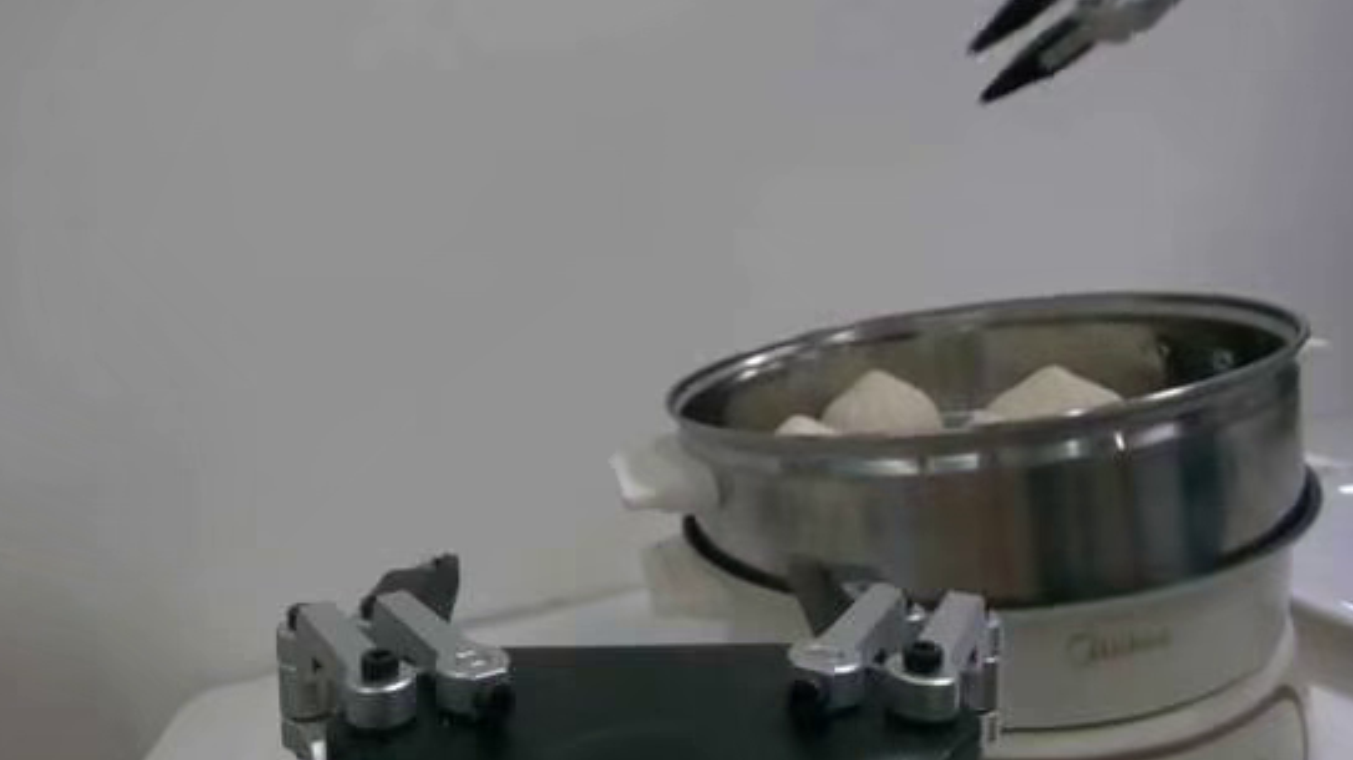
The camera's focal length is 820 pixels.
Query: Width of the handle at column 666, row 482 please. Give it in centimetres.
Result: 4.3 centimetres
Query: How far from the camera would you say the handle at column 666, row 482 is in centimetres?
Result: 39.5 centimetres
